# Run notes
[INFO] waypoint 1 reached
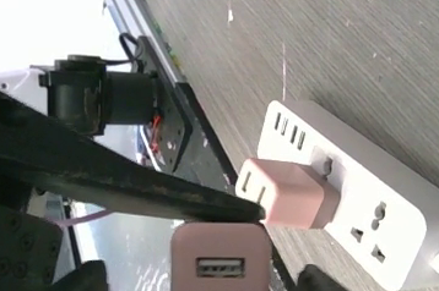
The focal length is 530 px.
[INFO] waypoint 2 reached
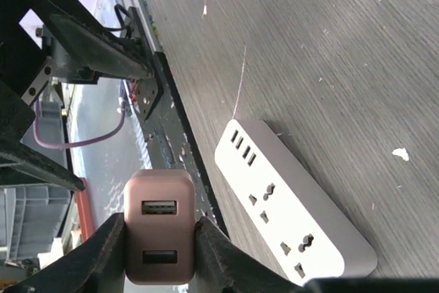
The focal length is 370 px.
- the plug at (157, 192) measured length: 4.1 cm
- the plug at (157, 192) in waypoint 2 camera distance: 12.8 cm
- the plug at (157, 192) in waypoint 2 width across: 2.4 cm
